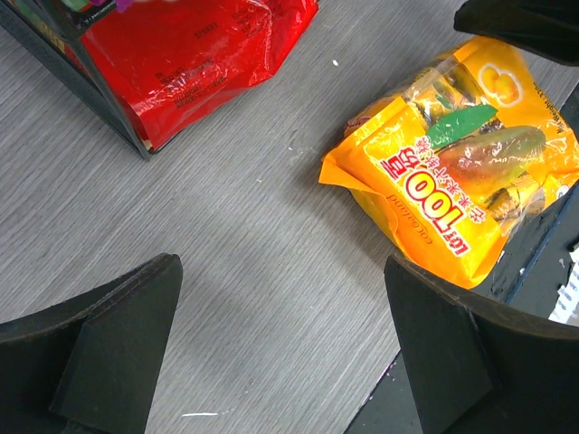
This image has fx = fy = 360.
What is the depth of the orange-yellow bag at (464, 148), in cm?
24.6
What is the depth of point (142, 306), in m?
0.109
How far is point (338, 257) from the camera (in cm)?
27.6
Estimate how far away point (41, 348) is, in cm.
6.4
